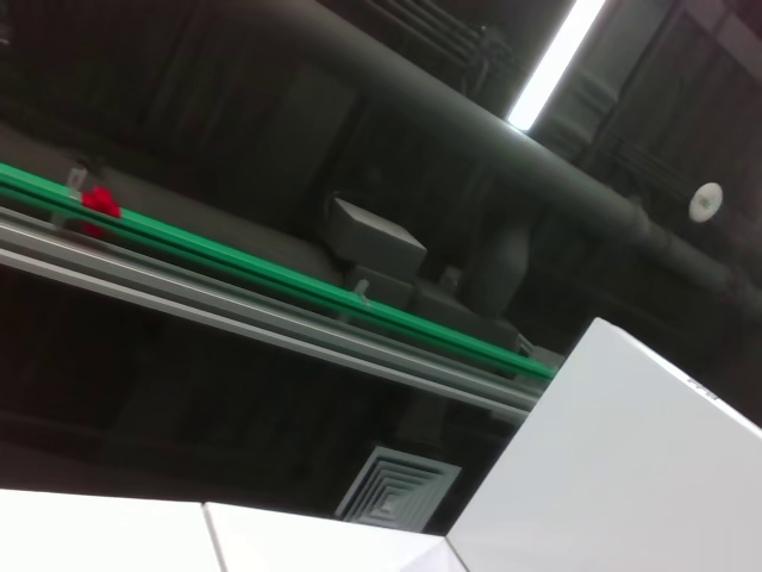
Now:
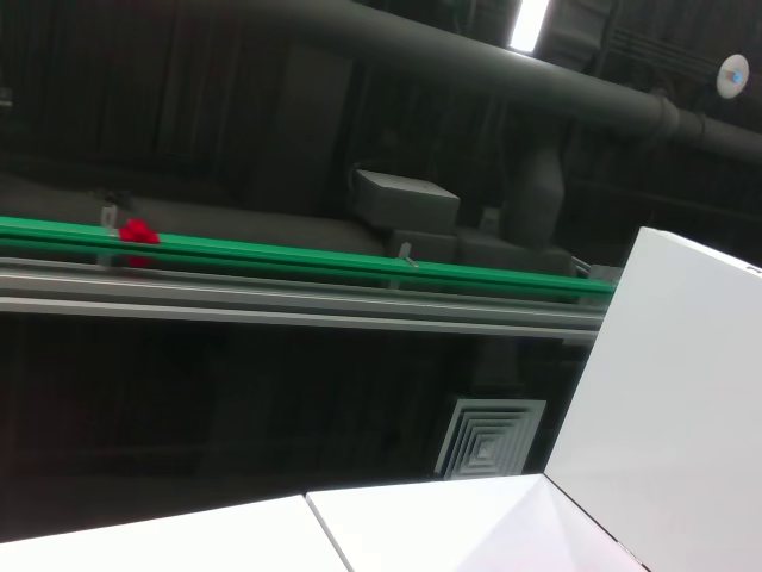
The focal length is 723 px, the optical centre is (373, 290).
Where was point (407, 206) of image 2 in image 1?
[375, 245]
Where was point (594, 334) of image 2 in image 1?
[525, 414]
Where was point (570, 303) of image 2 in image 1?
[508, 378]
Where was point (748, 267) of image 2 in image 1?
[689, 380]
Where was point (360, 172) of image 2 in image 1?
[337, 200]
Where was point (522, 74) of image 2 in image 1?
[512, 148]
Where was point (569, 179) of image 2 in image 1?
[533, 259]
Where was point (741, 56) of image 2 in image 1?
[717, 186]
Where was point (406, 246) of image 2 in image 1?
[364, 282]
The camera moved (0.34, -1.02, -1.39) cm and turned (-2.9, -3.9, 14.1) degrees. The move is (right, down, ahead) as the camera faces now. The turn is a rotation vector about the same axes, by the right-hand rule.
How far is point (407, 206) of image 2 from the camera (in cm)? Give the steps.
Match in image 1: (375, 245)
Lens distortion: small
With the camera's turn undone = (375, 245) rotated by (2.9, 3.9, -14.1) degrees = (408, 203)
Shift in y = 203 − 206 = -3 px, too small to triangulate
Estimated depth ≈ 268.5 cm
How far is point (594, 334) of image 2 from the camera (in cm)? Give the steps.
Match in image 1: (525, 414)
Lens distortion: small
With the camera's turn undone = (525, 414) rotated by (2.9, 3.9, -14.1) degrees = (597, 332)
Shift in x = 597 − 594 = 3 px, too small to triangulate
Estimated depth ≈ 310.1 cm
